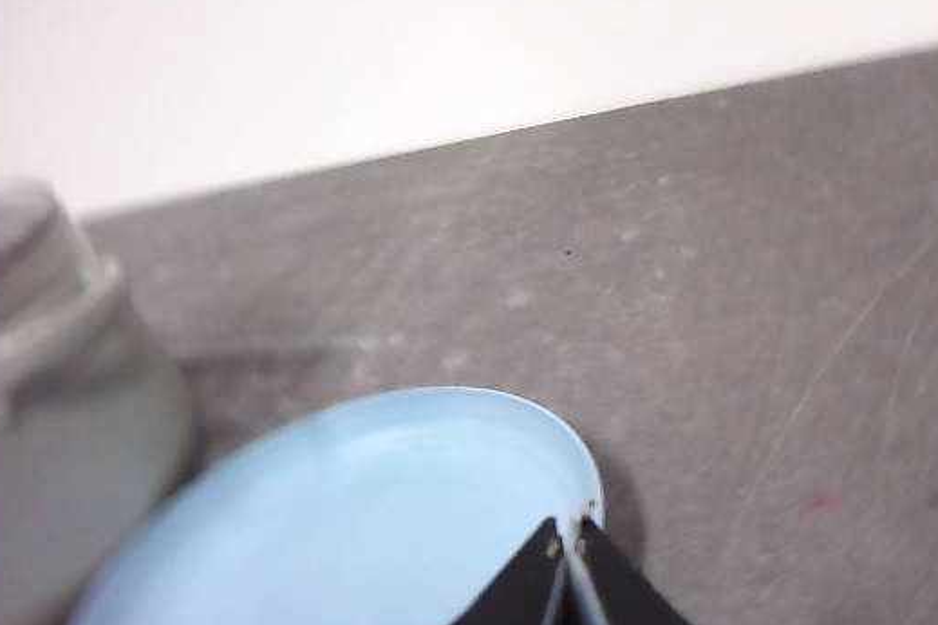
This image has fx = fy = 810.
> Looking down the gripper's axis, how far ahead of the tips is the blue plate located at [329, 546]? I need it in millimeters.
171
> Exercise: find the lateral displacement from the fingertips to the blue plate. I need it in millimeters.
left 97
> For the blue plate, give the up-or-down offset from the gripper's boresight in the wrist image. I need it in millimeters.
down 112
